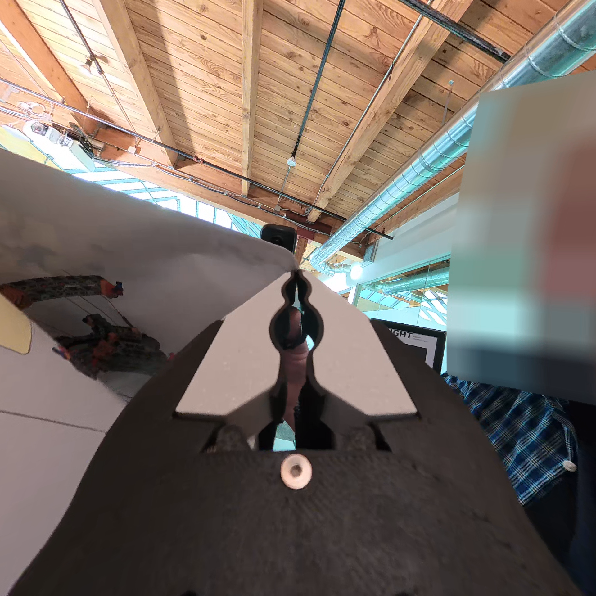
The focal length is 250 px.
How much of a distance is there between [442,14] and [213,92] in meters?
2.43

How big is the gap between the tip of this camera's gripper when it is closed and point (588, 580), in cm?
37.9

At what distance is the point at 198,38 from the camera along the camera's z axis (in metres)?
2.33

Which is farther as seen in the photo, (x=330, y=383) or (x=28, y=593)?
(x=330, y=383)

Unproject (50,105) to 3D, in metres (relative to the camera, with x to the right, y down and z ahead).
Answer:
(-3.581, -2.787, 3.612)

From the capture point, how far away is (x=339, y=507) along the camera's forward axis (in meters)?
0.04

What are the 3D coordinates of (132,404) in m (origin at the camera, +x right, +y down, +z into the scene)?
(-0.043, 0.028, 0.065)

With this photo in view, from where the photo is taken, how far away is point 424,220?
10.671 feet

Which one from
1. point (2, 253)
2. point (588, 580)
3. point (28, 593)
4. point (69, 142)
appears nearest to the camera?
point (28, 593)

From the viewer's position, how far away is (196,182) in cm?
413.7

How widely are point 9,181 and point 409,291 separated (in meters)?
4.89

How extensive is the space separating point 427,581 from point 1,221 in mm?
185

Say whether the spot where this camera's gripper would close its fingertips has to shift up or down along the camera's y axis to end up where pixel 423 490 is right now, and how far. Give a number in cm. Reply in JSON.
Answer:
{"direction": "down", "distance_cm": 5.1}

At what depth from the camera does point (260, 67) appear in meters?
2.43

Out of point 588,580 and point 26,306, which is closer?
point 26,306

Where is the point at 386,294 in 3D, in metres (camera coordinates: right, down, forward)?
(1.668, -0.062, 4.723)

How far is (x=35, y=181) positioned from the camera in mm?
108

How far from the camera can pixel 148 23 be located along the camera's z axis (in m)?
2.33

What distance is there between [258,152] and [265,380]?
4.17 m

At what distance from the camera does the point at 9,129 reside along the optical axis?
3.70m

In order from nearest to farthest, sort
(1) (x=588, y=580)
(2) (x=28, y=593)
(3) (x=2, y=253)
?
(2) (x=28, y=593), (3) (x=2, y=253), (1) (x=588, y=580)

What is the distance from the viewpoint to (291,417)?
301mm

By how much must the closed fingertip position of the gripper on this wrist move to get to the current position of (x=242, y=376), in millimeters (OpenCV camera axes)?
(-16, 38, -79)

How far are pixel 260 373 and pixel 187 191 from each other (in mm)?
4907

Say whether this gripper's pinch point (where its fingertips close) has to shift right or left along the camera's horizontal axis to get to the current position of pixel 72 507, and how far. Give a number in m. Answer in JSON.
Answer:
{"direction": "left", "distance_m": 0.043}

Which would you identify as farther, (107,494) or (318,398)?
(318,398)

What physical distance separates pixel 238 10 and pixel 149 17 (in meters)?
0.92
